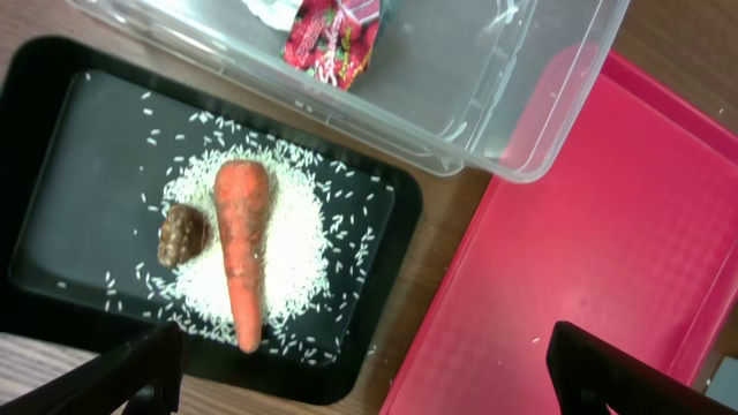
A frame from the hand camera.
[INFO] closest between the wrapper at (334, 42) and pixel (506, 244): wrapper at (334, 42)
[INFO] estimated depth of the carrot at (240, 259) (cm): 26
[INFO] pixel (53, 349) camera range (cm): 27
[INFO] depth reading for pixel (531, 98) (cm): 32
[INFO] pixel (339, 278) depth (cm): 31
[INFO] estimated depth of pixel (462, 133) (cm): 31
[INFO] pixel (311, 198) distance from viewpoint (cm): 29
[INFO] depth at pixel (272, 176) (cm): 29
